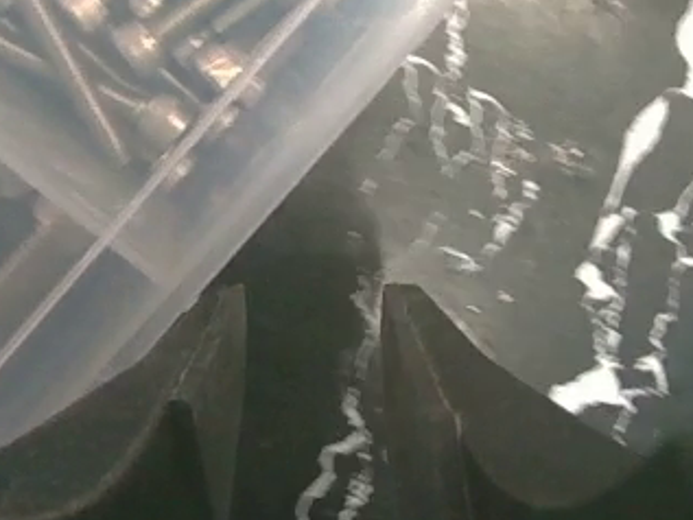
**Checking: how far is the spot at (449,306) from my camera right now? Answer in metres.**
Approximately 0.167 m.

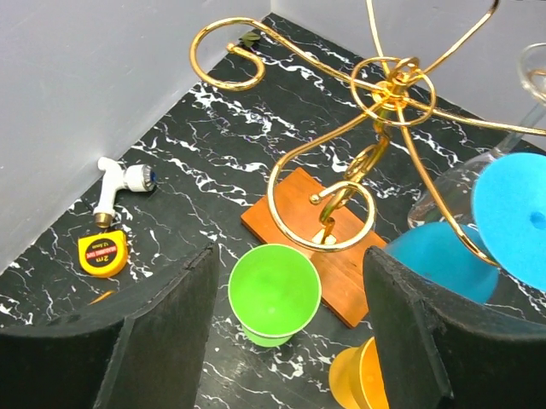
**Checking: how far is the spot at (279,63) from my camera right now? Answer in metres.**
Approximately 0.675 m.

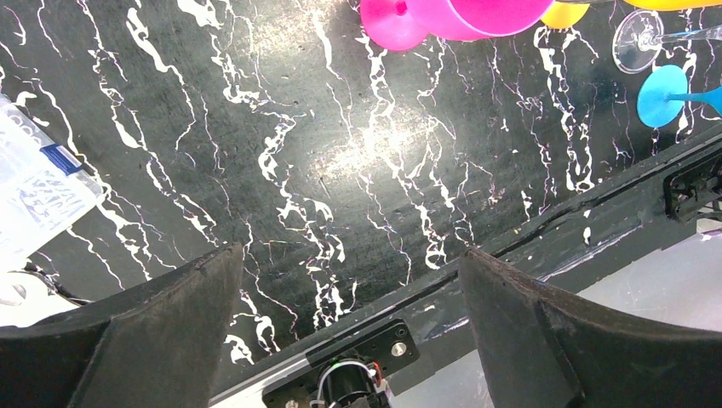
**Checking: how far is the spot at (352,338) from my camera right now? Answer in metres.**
Approximately 0.457 m.

